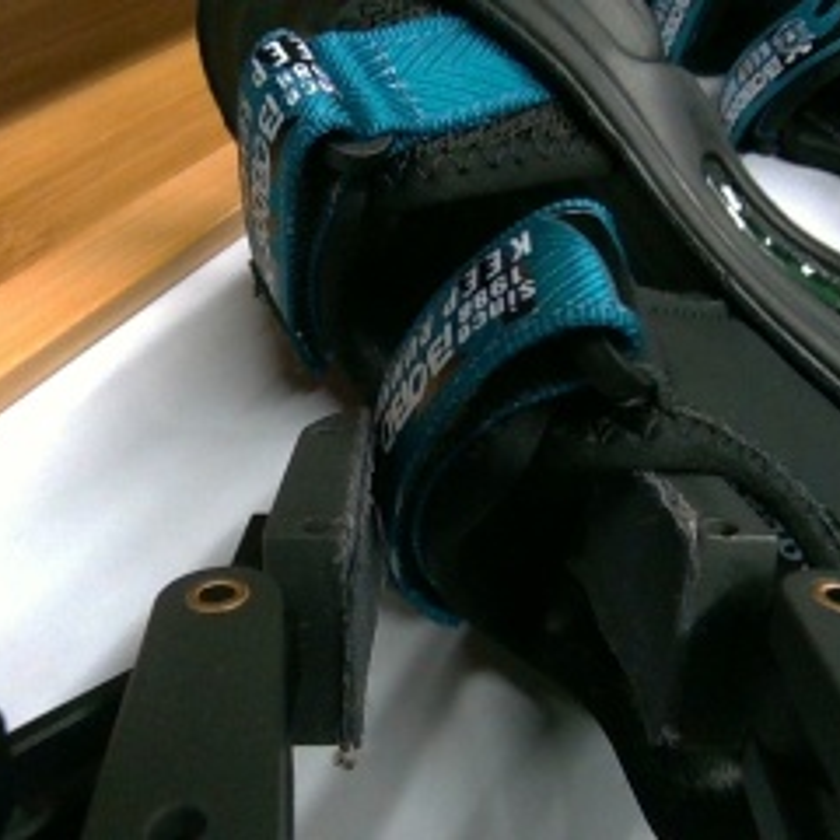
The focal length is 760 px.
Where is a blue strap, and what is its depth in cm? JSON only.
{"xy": [533, 292], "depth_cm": 8.5}
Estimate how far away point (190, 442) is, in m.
0.162
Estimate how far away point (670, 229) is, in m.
0.099
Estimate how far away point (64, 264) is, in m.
0.172
